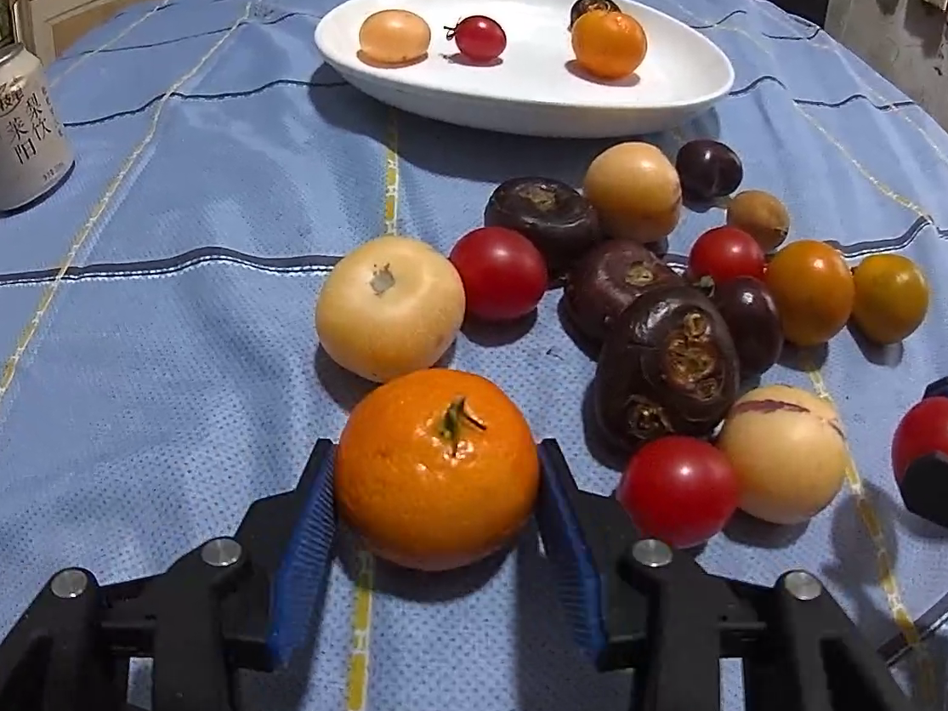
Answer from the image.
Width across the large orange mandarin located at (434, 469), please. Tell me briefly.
I'd estimate 42 millimeters.
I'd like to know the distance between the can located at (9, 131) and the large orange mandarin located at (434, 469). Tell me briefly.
Looks like 290 millimeters.
